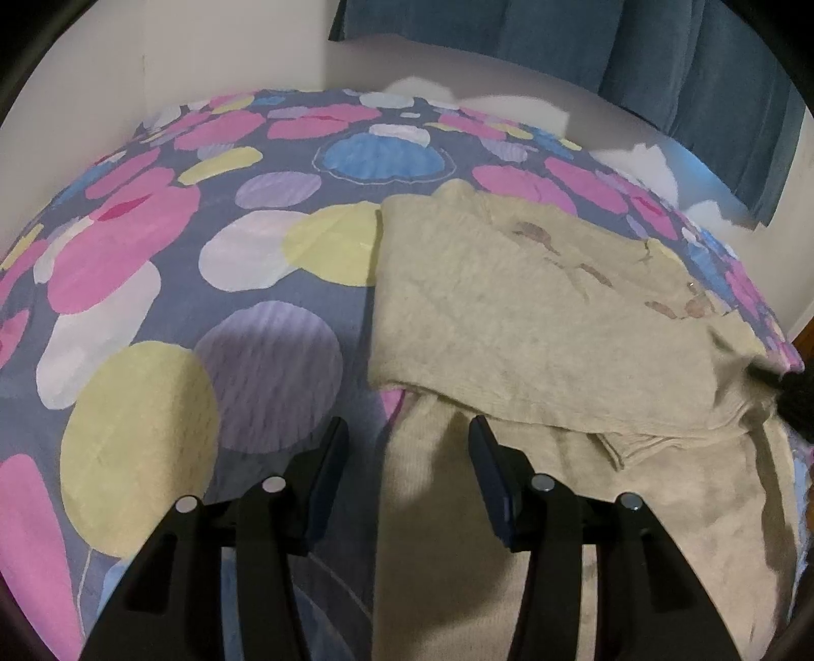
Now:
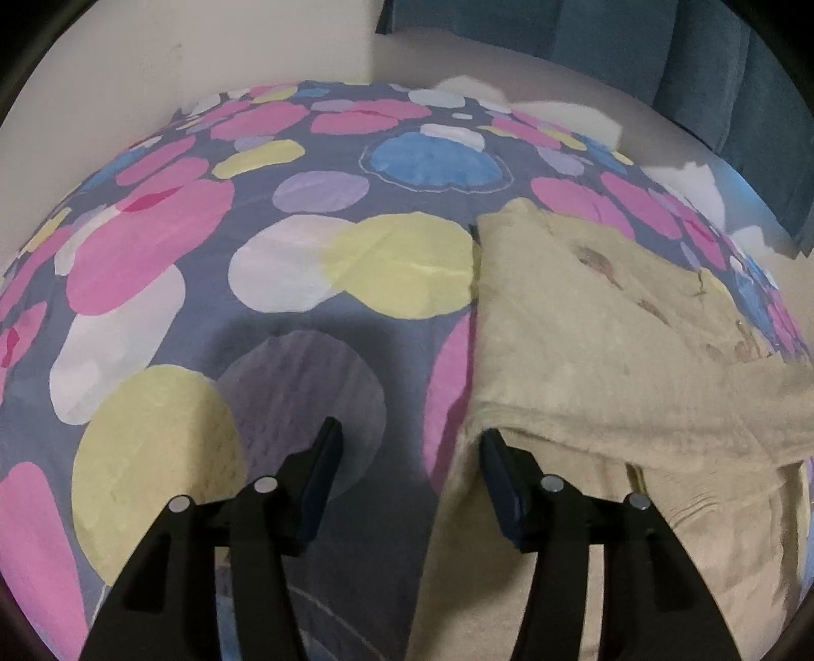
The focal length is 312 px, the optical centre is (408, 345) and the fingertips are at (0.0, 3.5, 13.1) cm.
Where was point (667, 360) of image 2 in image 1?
[607, 313]
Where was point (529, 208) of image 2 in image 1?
[465, 191]
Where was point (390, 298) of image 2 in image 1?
[341, 270]
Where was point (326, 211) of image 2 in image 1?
[284, 205]
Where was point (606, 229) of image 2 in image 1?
[545, 206]
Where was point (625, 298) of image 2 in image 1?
[562, 263]
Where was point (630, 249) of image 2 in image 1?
[570, 222]
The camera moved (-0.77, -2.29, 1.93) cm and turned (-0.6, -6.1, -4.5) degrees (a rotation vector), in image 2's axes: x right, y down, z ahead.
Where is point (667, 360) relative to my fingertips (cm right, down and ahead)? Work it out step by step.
In image 1: (607, 313)
Lens distortion: too large to triangulate
Estimated depth ≈ 14.5 cm
Right of the camera ≈ 16.2 cm
Down from the camera ≈ 0.9 cm
Offset = (right, down, depth) − fingertips = (16.2, 0.9, 14.5) − (0.0, 3.5, 13.1) = (16.2, -2.6, 1.4) cm
Between the fingers? no
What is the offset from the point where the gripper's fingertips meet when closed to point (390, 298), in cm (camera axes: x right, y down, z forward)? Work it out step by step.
In image 1: (341, 270)
Lens distortion: small
Corrected for the turn = (341, 270) rotated by (0.6, 6.1, 4.5) degrees = (381, 264)
Parallax in y = 264 − 298 = -34 px
Pixels from centre = 264 − 345 = -81 px
Depth = (focal length × move down − pixels from centre × move ahead) ÷ parallax = (312 × (-2.29) − (-81) × 1.93) ÷ (-34) = (-714.48 − (-156.33)) ÷ (-34) = -558.15 ÷ (-34) = 16.4 cm
Right of the camera = (x − centre x) × depth ÷ focal length = (390 − 408) × 16.4 ÷ 312 = -0.9 cm
Down from the camera = (y − centre y) × depth ÷ focal length = (298 − 345) × 16.4 ÷ 312 = -2.5 cm
Offset = (right, down, depth) − fingertips = (-0.9, -2.5, 16.4) − (0.0, 3.5, 13.1) = (-0.9, -6.0, 3.3) cm
Between the fingers? no
